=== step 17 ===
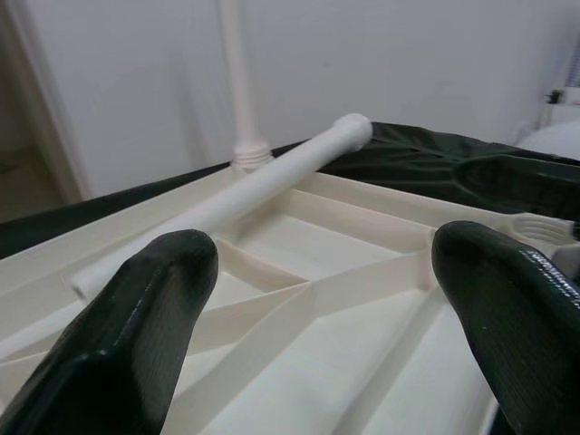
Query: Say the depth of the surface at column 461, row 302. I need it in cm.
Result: 9.0 cm
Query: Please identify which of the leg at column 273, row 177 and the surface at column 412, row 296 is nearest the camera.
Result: the surface at column 412, row 296
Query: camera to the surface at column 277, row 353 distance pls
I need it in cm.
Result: 23.6 cm
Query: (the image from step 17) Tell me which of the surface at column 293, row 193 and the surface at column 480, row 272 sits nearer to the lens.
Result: the surface at column 480, row 272
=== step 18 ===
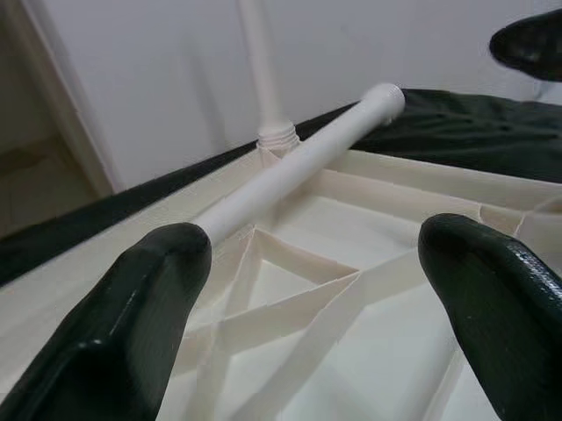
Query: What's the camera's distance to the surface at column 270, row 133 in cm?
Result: 41.2 cm
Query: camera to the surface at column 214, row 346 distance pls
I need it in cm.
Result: 23.8 cm
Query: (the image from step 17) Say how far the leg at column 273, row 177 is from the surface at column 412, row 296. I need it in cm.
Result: 17.3 cm
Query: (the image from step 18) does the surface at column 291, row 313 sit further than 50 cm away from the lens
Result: no
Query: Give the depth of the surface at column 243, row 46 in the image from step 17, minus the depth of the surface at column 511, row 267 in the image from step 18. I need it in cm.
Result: 33.3 cm
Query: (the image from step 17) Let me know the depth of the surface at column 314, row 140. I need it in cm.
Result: 41.1 cm
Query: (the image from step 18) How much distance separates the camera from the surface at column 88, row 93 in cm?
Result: 54.3 cm
